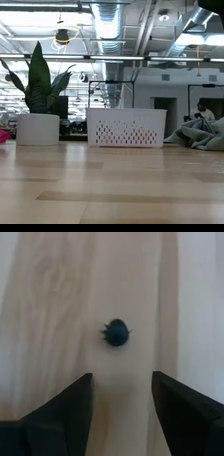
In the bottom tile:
Q1. Determine if the end effector, advanced 0.03 meters along its pointing direction, would still be short of the small dark berry at pixel (117, 333). (yes/no)
A1. no

Q2. What side-to-side motion aligns the claw with the small dark berry at pixel (117, 333)?
A2. 0.002 meters left

Q3. My hand camera: how far up or down to the small dark berry at pixel (117, 333) from my aim?
A3. 0.022 meters up

